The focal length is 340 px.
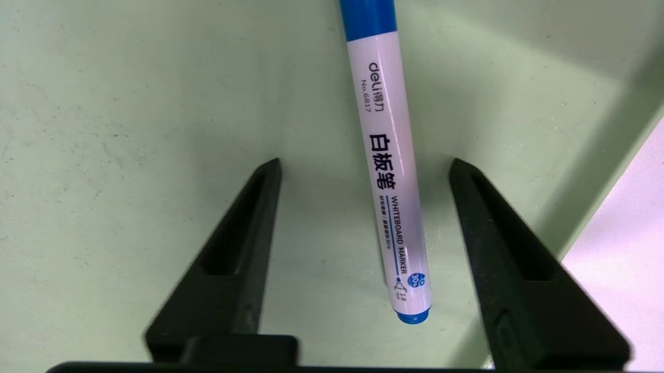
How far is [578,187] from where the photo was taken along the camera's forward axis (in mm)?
123

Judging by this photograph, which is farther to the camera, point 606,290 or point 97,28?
point 606,290

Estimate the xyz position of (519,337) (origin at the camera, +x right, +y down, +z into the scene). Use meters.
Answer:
(0.039, 0.032, 0.071)

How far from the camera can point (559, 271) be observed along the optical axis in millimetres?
79

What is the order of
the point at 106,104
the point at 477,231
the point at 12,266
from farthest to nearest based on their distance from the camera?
the point at 12,266 → the point at 106,104 → the point at 477,231

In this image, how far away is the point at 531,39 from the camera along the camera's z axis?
0.11 meters

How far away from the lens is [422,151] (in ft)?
0.40

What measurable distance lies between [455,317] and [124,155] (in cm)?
15.1

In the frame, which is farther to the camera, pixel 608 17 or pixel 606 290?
pixel 606 290

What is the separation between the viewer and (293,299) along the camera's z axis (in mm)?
147

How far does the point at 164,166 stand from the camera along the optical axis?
0.412 feet

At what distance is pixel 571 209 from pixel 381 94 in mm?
87

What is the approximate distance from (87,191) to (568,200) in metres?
0.18

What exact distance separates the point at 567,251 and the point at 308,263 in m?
0.10

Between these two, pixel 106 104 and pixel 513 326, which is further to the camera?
pixel 106 104

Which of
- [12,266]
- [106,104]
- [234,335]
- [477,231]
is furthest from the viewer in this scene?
[12,266]

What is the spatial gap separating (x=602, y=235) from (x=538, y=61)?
0.08 meters

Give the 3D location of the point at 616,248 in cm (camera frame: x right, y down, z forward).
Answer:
(11.5, 2.5, 13.7)

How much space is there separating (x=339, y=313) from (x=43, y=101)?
0.14 meters

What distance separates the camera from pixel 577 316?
68 millimetres

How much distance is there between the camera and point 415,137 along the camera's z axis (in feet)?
0.39

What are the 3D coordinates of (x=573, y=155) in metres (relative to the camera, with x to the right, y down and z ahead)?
(0.086, -0.012, 0.121)

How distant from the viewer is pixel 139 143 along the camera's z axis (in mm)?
122
